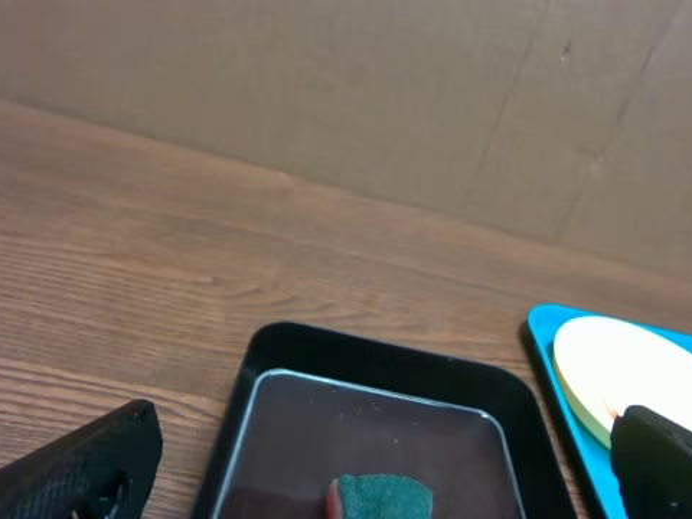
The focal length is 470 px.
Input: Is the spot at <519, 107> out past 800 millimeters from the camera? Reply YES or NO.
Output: NO
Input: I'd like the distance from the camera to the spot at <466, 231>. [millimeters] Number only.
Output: 596
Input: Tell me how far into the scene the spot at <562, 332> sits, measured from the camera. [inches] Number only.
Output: 16.5
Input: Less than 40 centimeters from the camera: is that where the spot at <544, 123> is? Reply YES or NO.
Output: NO
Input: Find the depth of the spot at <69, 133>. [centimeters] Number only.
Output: 55.7
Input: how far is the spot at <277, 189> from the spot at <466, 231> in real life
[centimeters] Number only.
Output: 24.3
